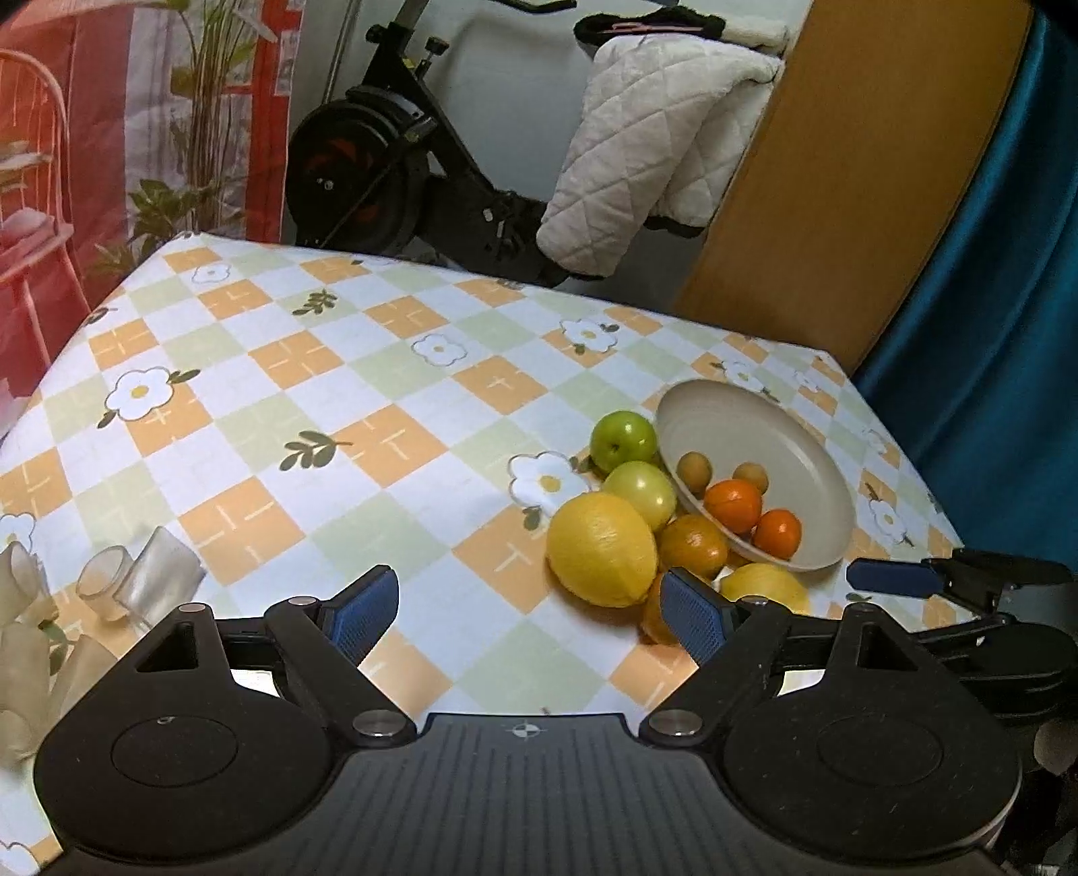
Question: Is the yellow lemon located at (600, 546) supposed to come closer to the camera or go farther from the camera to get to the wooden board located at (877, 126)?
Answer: Farther

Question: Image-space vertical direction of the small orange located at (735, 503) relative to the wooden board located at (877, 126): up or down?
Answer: Down

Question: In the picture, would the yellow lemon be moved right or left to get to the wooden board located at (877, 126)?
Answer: Right

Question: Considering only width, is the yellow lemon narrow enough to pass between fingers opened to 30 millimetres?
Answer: No

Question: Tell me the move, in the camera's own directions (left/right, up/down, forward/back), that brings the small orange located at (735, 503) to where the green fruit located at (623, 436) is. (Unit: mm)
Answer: Left by 77 millimetres, up by 45 millimetres, forward by 7 millimetres

